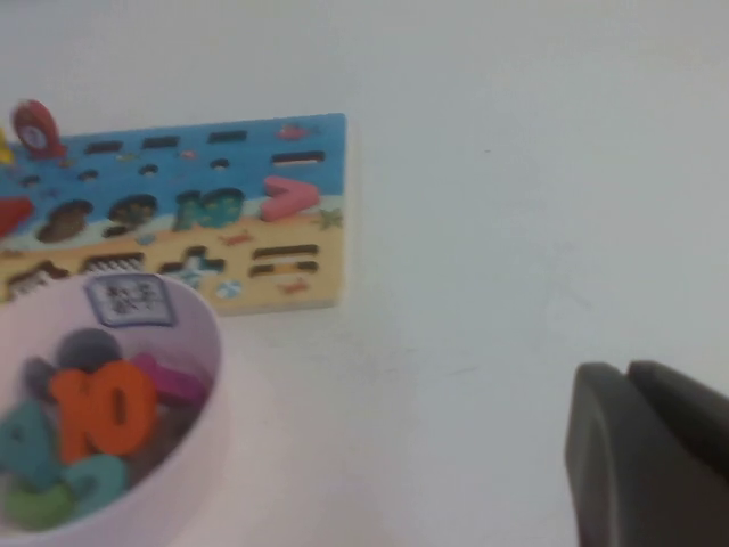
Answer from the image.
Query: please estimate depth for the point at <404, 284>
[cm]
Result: 33.4 cm.
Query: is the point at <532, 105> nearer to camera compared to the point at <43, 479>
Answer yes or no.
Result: No.
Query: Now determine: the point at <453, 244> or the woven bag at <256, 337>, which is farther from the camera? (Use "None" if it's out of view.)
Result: None
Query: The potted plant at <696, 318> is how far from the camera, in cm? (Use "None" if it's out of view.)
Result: None
